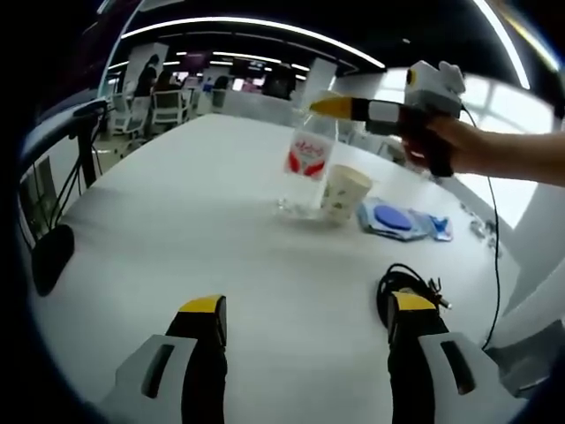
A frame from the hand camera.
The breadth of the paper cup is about 5 centimetres.
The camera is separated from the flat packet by 37 centimetres.
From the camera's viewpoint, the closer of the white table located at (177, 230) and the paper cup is the white table.
